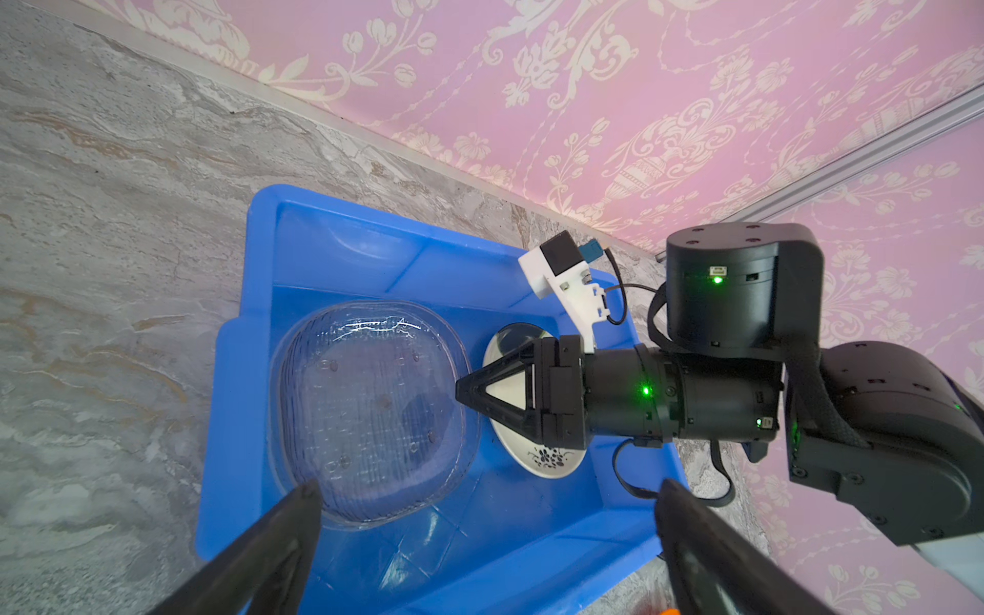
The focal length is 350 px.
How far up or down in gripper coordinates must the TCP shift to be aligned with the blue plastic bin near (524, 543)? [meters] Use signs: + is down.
0.229

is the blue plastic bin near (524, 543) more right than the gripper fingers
yes

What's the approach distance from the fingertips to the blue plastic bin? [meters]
0.120

